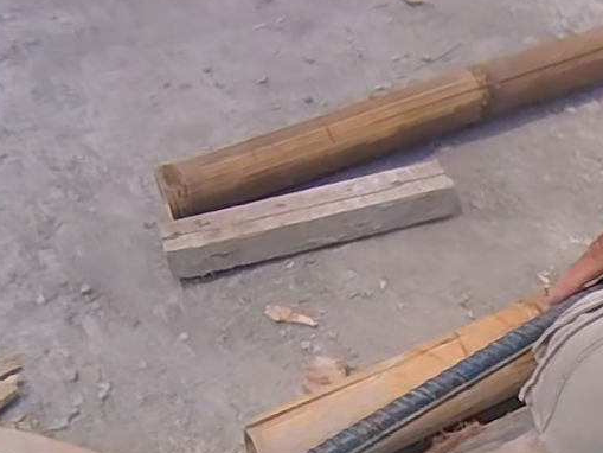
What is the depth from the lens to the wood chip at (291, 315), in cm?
63.4
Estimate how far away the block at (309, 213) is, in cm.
69.6
